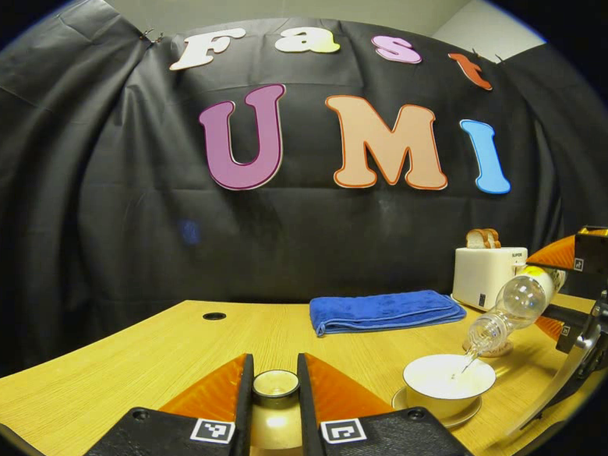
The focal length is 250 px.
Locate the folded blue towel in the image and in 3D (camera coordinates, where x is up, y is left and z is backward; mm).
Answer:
(383, 310), at (-199, -177, -497)

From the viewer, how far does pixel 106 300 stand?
46.7 cm

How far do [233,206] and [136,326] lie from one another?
418mm

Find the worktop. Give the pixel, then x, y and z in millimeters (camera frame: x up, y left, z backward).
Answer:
(152, 360), at (-204, 203, -248)

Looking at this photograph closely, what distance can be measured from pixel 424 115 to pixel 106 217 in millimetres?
955

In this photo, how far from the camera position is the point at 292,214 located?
2.104 ft

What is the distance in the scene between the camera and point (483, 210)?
0.63m

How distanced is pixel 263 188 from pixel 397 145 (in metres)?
0.40

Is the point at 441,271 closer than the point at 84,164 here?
No

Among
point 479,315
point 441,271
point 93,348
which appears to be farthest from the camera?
point 441,271

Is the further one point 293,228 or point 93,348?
point 293,228

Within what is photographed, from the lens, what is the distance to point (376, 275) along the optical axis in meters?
0.64

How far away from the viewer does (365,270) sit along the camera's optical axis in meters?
0.64

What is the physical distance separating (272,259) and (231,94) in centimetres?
58.2

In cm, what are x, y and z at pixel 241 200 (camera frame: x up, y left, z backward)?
(8.4, 16.5, -64.5)

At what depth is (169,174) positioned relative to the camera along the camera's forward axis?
2.058ft

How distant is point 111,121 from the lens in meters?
0.50

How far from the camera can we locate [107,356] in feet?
0.74

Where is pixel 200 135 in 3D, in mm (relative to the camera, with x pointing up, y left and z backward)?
(320, 295, -650)
